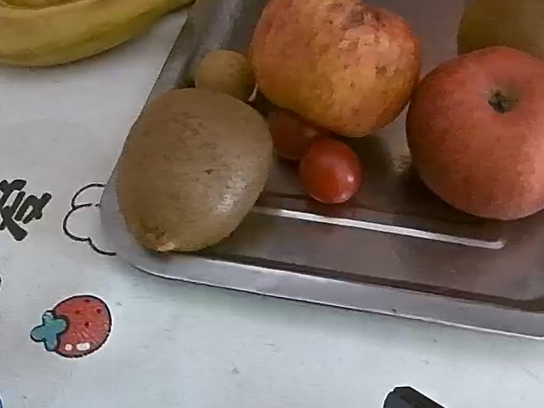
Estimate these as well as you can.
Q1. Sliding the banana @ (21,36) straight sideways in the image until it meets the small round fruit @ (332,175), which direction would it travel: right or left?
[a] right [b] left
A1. [a]

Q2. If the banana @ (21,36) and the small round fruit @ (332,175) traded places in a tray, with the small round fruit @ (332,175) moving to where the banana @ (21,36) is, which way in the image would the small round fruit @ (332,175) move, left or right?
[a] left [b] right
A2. [a]

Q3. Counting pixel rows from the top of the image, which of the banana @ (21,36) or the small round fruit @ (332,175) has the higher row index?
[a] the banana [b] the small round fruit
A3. [b]

